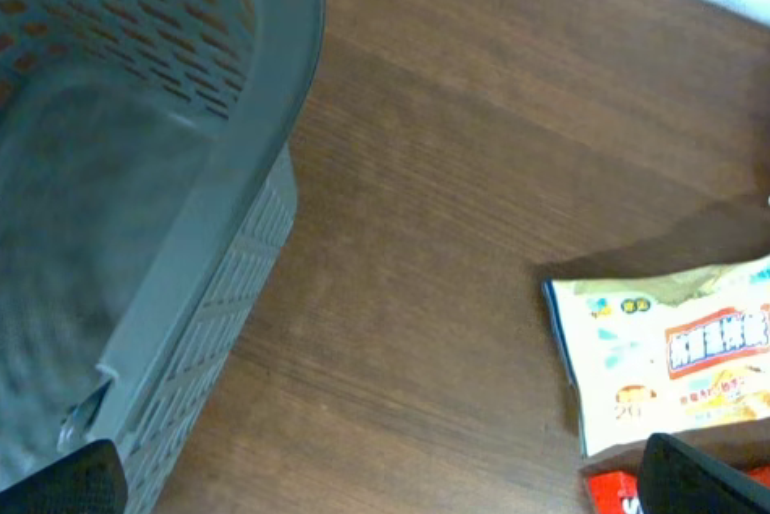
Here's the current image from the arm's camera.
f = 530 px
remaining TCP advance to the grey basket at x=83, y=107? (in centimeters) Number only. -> 34.9
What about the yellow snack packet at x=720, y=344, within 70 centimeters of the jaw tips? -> Yes.
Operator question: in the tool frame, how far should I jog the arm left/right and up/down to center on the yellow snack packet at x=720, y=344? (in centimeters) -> right: 24.6, down: 14.0
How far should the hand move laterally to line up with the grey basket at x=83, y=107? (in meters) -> left: 0.234
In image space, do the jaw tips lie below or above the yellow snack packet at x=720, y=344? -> Below.
